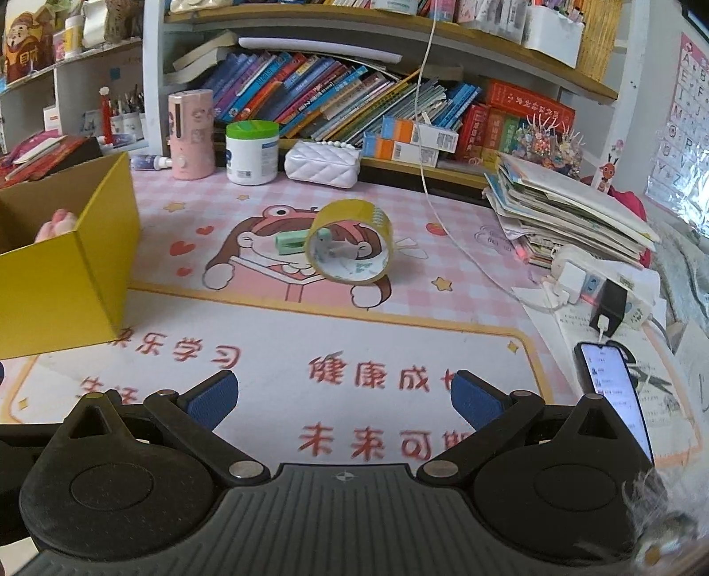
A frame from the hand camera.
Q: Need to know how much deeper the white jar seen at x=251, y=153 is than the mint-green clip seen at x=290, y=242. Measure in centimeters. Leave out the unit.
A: 11.1
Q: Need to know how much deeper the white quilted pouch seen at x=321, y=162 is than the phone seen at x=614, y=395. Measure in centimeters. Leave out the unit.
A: 27.3
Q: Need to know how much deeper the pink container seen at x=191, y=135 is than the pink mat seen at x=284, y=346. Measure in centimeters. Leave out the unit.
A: 19.7
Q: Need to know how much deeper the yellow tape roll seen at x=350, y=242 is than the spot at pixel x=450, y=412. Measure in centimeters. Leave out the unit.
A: 17.5
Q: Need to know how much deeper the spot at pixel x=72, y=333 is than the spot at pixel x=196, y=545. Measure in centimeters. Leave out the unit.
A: 18.9
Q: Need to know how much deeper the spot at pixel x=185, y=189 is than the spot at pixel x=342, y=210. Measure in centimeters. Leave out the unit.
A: 18.5
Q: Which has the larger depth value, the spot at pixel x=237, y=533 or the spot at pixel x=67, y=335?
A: spot at pixel x=67, y=335
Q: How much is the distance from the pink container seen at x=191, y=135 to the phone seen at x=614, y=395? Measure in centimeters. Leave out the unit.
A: 68.8
